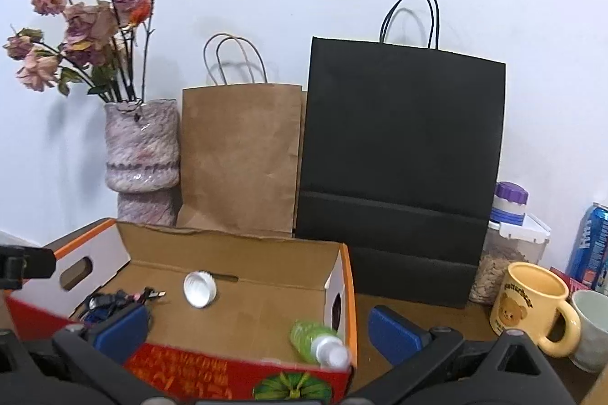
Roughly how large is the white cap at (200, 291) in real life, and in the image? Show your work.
True span ≈ 4.4 cm
Endpoints: (200, 271), (200, 307)
Span in the image = 307 - 271 = 36 px
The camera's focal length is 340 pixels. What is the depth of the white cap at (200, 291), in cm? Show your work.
Depth = focal length · true span / span in the image = 340 · 4.4 / 36 = 41.6 cm
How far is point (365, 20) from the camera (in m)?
0.43
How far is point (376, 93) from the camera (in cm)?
36.9
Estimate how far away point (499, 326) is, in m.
0.33
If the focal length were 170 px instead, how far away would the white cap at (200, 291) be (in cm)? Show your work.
Depth = focal length · true span / span in the image = 170 · 4.4 / 36 = 20.8 cm
